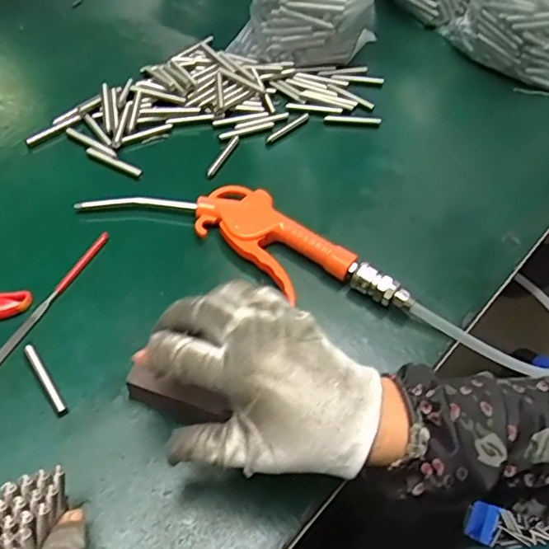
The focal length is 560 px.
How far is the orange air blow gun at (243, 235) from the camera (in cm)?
45.5
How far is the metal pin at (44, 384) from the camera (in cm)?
37.4
